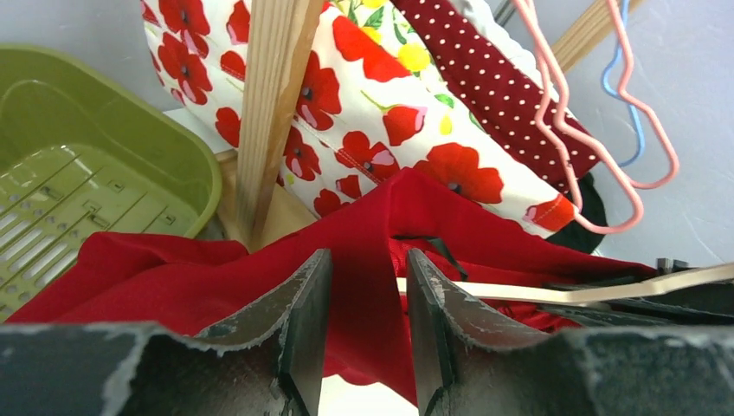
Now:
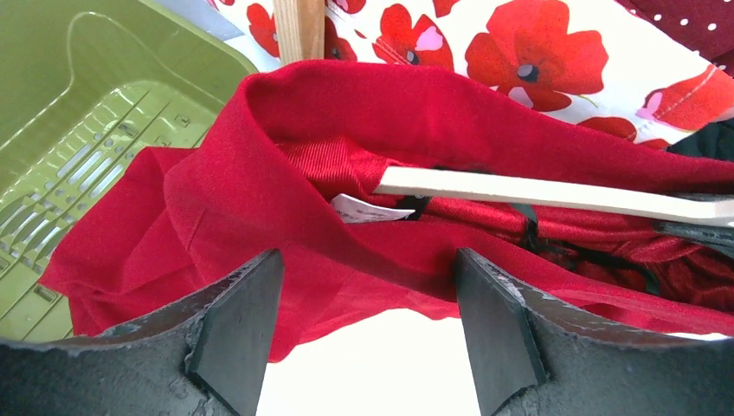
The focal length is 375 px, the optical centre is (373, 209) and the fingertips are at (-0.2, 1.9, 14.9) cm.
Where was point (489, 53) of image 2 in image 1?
[428, 173]
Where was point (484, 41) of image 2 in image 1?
[424, 165]
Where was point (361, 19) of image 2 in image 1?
[327, 135]
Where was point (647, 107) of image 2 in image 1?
[528, 215]
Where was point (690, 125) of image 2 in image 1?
[553, 228]
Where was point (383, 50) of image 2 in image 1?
[344, 158]
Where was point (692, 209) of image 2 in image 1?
[559, 295]
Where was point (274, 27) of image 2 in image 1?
[240, 126]
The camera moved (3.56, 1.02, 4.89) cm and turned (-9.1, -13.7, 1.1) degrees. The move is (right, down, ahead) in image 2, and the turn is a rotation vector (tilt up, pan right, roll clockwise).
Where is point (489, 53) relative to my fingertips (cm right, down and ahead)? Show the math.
Match in image 1: (428, 173)
Lens distortion: small
Without the rotation = (428, 173) rotated by (9.1, 13.7, -1.1) degrees = (527, 104)
Parallax in y = 104 - 53 = 51 px
Pixels from centre = 104 - 209 = -105 px
Depth = (focal length * move down - pixels from centre * move ahead) / parallax = (375 * 1.02 - (-105) * 4.89) / 51 = (382.5 - (-513.45)) / 51 = 895.95 / 51 = 17.6 cm
Right of the camera = (x - centre x) * depth / focal length = (489 - 373) * 17.6 / 375 = 5.4 cm
Down from the camera = (y - centre y) * depth / focal length = (53 - 209) * 17.6 / 375 = -7.3 cm
Offset = (right, down, depth) - fingertips = (5.4, -7.3, 17.6) - (-0.2, 1.9, 14.9) = (5.6, -9.2, 2.7) cm
Between the fingers? no
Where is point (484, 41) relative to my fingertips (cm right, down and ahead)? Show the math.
Match in image 1: (424, 165)
Lens distortion: small
Without the rotation = (424, 165) rotated by (9.1, 13.7, -1.1) degrees = (522, 96)
Parallax in y = 96 - 41 = 55 px
Pixels from centre = 96 - 209 = -113 px
Depth = (focal length * move down - pixels from centre * move ahead) / parallax = (375 * 1.02 - (-113) * 4.89) / 55 = (382.5 - (-552.57)) / 55 = 935.07 / 55 = 17.0 cm
Right of the camera = (x - centre x) * depth / focal length = (484 - 373) * 17.0 / 375 = 5.0 cm
Down from the camera = (y - centre y) * depth / focal length = (41 - 209) * 17.0 / 375 = -7.6 cm
Offset = (right, down, depth) - fingertips = (5.0, -7.6, 17.0) - (-0.2, 1.9, 14.9) = (5.2, -9.5, 2.1) cm
Between the fingers? no
